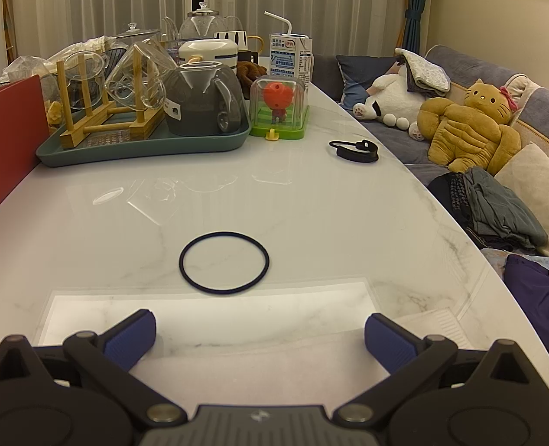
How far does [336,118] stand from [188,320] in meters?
0.373

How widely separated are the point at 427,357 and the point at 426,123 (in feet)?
4.587

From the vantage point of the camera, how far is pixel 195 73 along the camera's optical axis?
0.331 m

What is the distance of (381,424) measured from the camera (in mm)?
53

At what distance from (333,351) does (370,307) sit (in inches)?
1.47

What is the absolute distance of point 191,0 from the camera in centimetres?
156.7

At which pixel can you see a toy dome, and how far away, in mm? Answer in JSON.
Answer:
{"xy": [280, 107], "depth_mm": 362}

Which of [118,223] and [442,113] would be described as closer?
[118,223]

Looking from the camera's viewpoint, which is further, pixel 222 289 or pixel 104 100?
pixel 104 100

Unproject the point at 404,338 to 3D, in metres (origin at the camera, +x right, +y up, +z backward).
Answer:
(0.043, -0.037, -0.095)

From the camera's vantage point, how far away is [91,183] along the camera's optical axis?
0.878 feet

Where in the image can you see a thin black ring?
(224, 262)

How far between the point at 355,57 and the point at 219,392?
1726 mm

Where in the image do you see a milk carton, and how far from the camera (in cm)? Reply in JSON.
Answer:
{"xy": [290, 57], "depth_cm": 43.1}

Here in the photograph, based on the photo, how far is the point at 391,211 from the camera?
25.1 centimetres

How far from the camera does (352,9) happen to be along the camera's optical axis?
4.950 feet

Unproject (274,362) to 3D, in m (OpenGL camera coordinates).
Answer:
(0.000, -0.063, -0.138)

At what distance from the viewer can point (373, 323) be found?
0.119m

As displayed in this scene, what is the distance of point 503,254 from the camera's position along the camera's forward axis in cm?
64.8

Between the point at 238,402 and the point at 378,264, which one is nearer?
the point at 238,402

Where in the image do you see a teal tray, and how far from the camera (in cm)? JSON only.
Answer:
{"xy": [145, 146], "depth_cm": 30.4}
